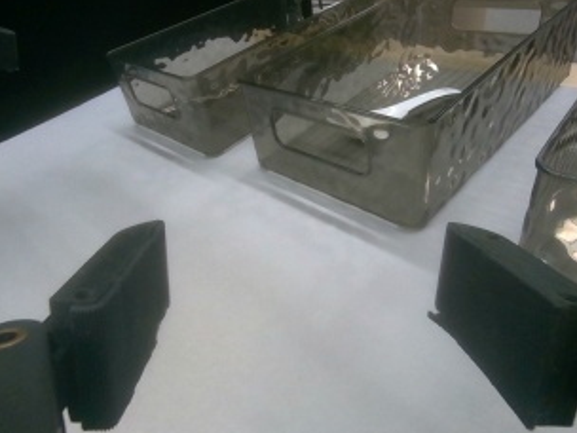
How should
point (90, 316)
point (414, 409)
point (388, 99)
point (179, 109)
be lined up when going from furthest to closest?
1. point (388, 99)
2. point (179, 109)
3. point (414, 409)
4. point (90, 316)

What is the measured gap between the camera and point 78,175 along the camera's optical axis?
386mm

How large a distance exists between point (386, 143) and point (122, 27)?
27.47 inches

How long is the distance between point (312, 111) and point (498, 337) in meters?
0.202

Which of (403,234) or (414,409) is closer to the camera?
(414,409)

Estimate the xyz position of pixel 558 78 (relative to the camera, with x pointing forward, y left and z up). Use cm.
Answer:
(36.2, -22.9, 11.7)

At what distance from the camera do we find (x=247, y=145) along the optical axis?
0.377 meters

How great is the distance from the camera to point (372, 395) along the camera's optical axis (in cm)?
19.1

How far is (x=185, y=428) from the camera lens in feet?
0.627

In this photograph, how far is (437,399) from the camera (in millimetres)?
185

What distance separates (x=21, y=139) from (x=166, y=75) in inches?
10.01

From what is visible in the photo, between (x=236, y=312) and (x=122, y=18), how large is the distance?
2.317 feet

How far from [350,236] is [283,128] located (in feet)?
0.298

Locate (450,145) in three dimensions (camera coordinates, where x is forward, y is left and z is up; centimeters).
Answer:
(24.3, -9.3, 4.1)

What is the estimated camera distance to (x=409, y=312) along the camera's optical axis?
0.221 meters

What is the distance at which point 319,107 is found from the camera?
0.253 m

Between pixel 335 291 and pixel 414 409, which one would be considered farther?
pixel 335 291

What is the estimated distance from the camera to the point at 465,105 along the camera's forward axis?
23.7 cm

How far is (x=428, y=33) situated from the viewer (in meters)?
0.443

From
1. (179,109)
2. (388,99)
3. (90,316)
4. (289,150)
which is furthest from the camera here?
(388,99)

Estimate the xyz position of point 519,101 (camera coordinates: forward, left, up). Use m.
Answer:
(0.307, -0.166, 0.083)

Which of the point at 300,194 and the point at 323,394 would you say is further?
the point at 300,194

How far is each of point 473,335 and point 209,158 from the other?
31.3 cm
